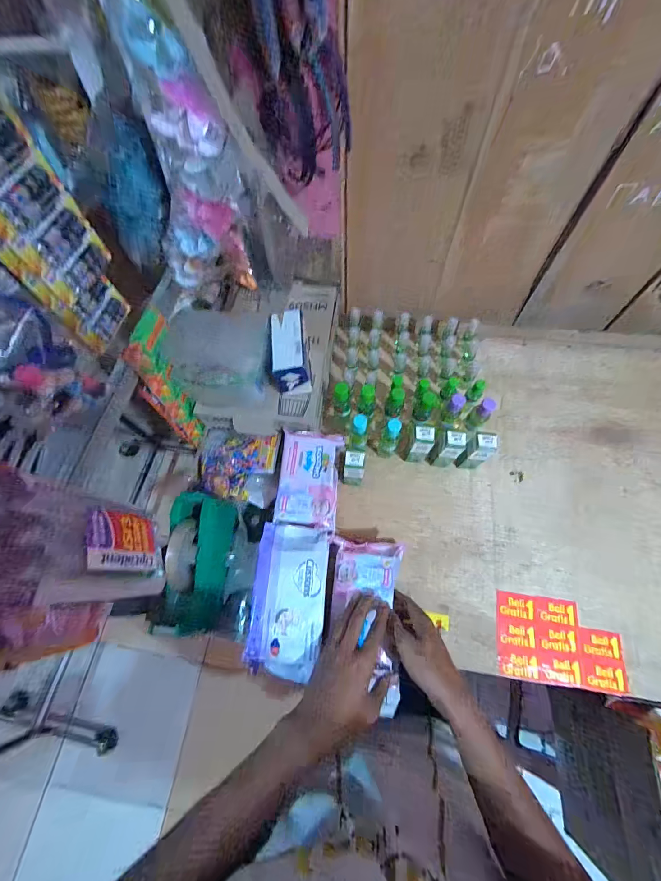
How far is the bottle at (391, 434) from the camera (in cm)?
59.4
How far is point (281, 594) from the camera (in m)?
0.459
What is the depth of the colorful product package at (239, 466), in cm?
60.5
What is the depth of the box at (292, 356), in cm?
57.4
